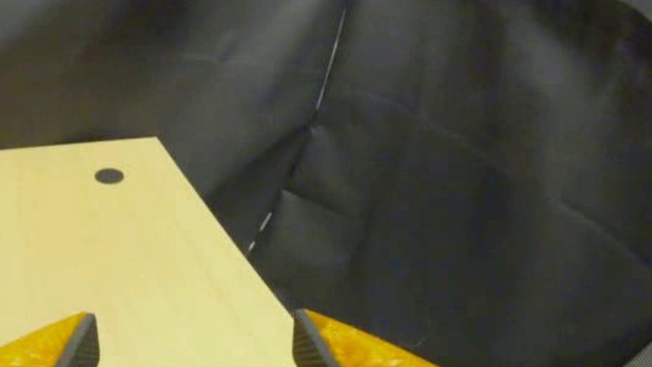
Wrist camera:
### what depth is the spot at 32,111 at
0.553 m

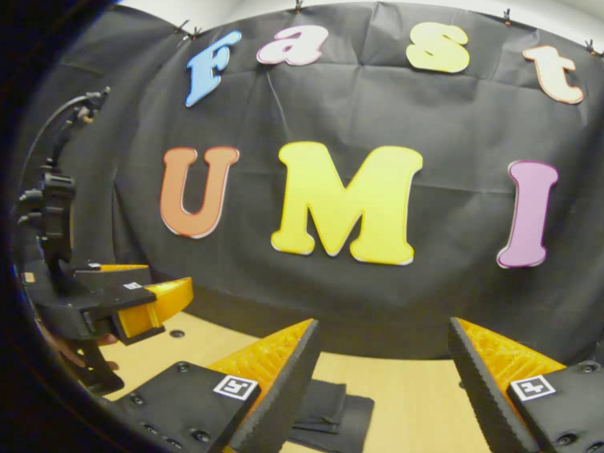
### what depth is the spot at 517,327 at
0.461 m

